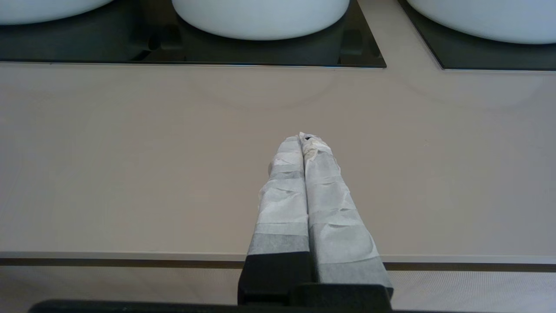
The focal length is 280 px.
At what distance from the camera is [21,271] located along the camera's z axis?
21.6cm

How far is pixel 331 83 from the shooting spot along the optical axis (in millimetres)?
364

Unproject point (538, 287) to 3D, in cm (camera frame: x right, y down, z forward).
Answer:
(20.7, 10.4, 22.1)

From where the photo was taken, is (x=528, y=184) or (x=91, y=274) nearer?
(x=91, y=274)

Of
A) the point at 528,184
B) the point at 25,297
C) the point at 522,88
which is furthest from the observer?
the point at 522,88

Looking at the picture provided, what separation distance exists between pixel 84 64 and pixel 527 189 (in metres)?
0.546

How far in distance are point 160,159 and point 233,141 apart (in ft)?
0.248

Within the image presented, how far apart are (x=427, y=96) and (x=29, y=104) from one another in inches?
19.22

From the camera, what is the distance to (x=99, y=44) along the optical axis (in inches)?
16.30

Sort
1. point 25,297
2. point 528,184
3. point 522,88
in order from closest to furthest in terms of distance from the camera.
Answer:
point 25,297 < point 528,184 < point 522,88

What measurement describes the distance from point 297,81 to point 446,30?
0.287 metres

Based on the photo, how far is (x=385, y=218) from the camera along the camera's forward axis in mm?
245

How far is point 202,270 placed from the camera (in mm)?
218

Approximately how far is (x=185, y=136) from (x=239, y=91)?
0.093 m

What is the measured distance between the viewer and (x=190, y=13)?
16.50 inches

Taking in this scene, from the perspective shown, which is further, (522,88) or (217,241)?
(522,88)

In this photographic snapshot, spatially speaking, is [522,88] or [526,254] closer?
[526,254]

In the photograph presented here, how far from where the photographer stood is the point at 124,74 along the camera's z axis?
37.0 centimetres

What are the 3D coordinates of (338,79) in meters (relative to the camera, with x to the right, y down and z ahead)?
(0.078, -0.103, 0.370)

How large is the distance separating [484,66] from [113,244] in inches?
19.65

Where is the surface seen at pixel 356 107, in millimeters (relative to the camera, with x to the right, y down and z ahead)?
(93, -61, 337)

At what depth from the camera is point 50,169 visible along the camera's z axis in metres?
0.272

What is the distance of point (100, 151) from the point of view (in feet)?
0.946
